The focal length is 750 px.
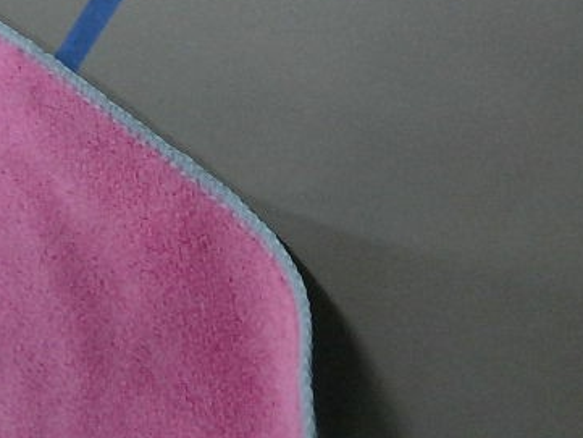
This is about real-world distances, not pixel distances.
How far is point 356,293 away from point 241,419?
5.2 centimetres

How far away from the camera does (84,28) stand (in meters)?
0.238

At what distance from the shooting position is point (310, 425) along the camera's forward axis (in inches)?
8.56

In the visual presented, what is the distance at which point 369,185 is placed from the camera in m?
0.213

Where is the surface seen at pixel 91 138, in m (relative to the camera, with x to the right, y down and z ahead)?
(-0.065, -0.026, 0.239)

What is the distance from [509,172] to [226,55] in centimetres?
8.8

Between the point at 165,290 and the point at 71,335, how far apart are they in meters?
0.038

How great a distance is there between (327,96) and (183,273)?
0.070 m

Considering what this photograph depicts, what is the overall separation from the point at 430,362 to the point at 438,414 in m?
0.014

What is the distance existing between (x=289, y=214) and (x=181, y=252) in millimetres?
37

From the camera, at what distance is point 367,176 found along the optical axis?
0.213 m

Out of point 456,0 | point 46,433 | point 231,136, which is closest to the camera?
point 456,0

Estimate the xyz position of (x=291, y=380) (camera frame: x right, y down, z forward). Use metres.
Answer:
(0.000, 0.046, 0.220)

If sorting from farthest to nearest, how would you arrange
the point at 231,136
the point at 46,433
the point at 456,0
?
1. the point at 46,433
2. the point at 231,136
3. the point at 456,0

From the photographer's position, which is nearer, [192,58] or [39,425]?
[192,58]

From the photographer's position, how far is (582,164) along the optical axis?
0.640 ft

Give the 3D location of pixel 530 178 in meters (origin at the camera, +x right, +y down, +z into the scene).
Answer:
(0.062, -0.011, 0.199)

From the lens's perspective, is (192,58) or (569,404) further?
(192,58)

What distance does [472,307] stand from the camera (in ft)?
0.679

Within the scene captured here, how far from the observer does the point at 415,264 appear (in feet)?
0.691

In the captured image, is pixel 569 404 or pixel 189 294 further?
pixel 189 294

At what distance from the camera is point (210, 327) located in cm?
22.9

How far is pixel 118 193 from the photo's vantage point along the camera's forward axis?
237 mm
